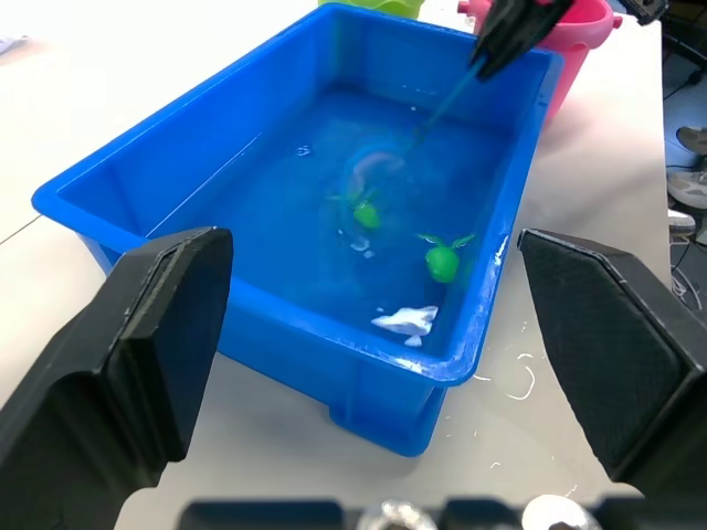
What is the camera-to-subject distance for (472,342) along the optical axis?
5.57 inches

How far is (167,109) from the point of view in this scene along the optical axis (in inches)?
8.80

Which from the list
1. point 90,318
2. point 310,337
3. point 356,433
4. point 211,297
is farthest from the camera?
point 356,433

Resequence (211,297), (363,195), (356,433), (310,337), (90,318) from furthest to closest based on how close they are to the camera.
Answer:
(363,195) → (356,433) → (310,337) → (211,297) → (90,318)

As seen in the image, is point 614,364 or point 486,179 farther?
point 486,179

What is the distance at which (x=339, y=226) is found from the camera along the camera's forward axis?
257 mm

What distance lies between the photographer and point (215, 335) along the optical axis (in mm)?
88

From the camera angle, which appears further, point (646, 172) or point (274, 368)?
point (646, 172)

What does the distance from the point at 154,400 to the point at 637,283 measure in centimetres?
7.4

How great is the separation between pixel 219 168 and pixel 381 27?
0.17 m

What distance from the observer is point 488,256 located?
172 mm

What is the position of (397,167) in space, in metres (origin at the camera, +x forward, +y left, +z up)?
(0.298, -0.031, 0.069)

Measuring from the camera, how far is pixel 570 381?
0.08 meters

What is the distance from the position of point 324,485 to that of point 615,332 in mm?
146

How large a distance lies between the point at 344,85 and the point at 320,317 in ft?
0.92

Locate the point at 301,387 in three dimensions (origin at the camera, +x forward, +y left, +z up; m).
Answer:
(0.196, 0.023, -0.054)

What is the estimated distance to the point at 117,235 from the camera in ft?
0.54

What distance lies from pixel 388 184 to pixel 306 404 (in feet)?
0.50

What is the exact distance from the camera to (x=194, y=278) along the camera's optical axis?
0.237ft

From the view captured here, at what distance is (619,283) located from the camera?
0.214 feet

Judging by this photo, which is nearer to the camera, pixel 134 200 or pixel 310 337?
pixel 310 337

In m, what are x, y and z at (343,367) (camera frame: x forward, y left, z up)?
(0.159, 0.003, -0.037)

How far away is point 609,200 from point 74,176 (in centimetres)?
34.2
